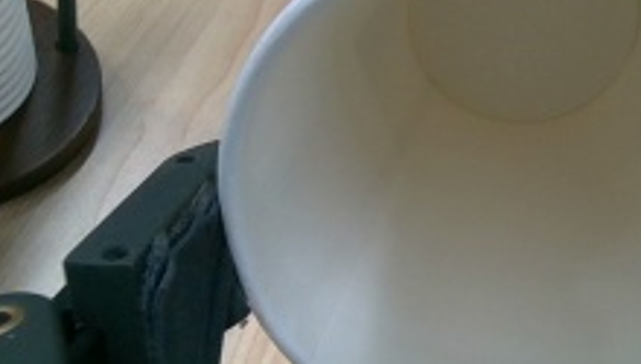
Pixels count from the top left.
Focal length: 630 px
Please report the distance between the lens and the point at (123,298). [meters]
Roughly 0.070 m.
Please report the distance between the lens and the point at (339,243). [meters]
Roughly 0.095 m.
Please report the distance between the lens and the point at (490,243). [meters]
Roughly 0.102 m.
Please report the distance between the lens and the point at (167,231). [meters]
Roughly 0.075 m.
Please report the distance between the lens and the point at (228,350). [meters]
Roughly 0.212 m.
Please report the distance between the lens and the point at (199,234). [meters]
Roughly 0.079 m.
